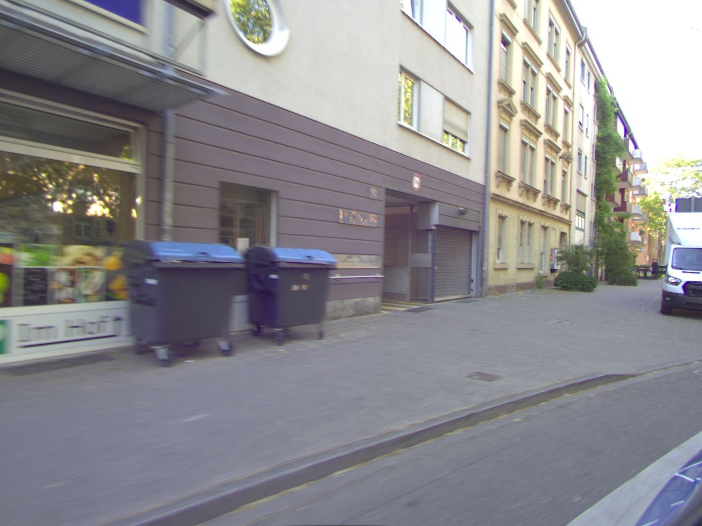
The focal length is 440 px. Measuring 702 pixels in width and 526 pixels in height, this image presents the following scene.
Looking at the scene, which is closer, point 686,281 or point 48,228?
point 48,228

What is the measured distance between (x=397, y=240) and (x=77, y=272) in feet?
43.1

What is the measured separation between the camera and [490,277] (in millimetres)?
16106

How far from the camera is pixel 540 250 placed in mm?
21073

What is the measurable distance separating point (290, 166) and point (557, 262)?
62.4 ft

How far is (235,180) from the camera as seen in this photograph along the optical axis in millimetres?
7028

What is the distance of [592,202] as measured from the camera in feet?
101

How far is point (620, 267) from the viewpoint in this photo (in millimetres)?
29165

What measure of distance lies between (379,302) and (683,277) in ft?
28.4

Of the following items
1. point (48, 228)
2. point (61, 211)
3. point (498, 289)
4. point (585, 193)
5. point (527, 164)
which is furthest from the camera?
point (585, 193)

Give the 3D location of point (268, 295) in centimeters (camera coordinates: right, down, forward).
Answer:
(-125, 48, 659)

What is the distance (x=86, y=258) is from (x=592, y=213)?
3242 cm

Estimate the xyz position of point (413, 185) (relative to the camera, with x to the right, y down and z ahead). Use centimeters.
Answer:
(165, -196, 1147)

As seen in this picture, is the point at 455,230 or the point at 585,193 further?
the point at 585,193

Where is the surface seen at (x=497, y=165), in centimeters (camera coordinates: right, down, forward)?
(546, -352, 1639)

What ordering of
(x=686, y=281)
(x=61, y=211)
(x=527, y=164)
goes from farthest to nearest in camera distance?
(x=527, y=164) → (x=686, y=281) → (x=61, y=211)

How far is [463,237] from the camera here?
15.6 m

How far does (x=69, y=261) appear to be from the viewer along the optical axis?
17.4 feet

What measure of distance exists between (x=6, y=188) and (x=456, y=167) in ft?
39.0

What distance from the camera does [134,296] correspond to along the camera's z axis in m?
5.27

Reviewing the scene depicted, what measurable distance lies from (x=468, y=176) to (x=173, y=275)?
11.3m

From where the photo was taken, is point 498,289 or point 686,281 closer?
point 686,281

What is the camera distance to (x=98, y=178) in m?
6.75
